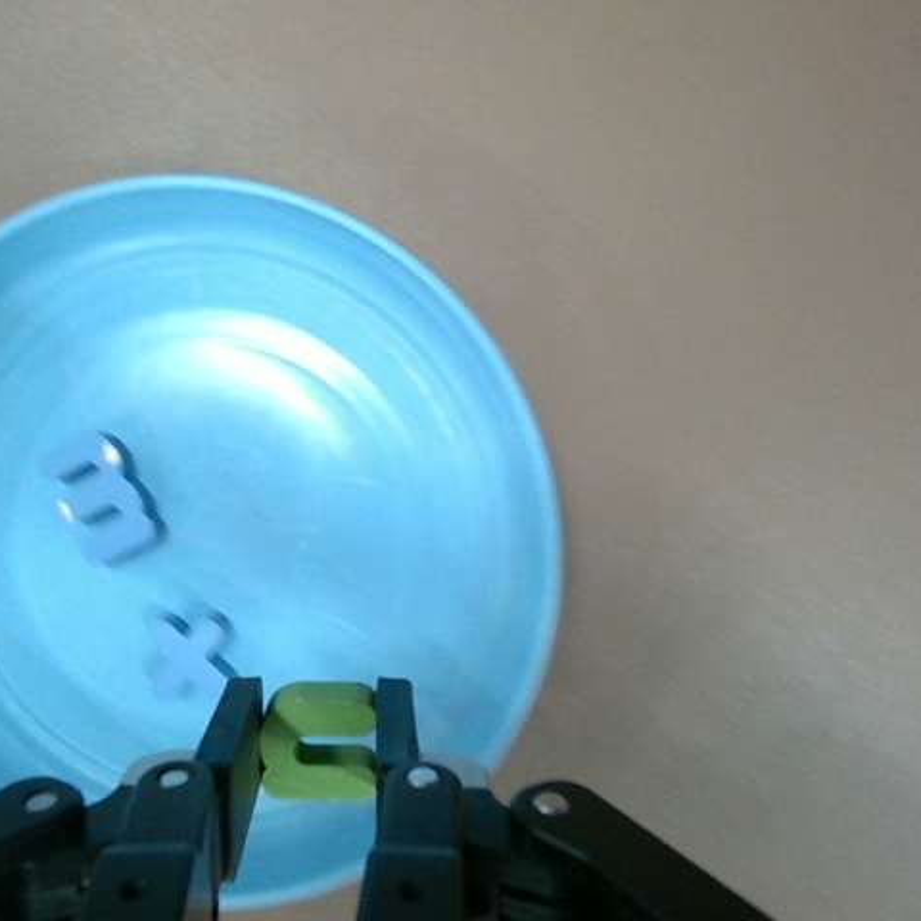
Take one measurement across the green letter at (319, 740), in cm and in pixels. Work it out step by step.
Physical size ≈ 2.4 cm
Edge pixels: (319, 682), (319, 801)
Size in pixels = 801 - 682 = 119 px
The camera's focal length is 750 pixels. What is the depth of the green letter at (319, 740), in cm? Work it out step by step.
Distance from the camera = focal length * physical size / size in pixels = 750 * 2.4 / 119 = 15.1 cm
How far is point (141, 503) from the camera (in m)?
0.213
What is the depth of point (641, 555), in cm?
21.2
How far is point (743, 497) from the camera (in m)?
0.209
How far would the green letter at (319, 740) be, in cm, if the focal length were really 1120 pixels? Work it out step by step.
Distance from the camera = focal length * physical size / size in pixels = 1120 * 2.4 / 119 = 22.6 cm
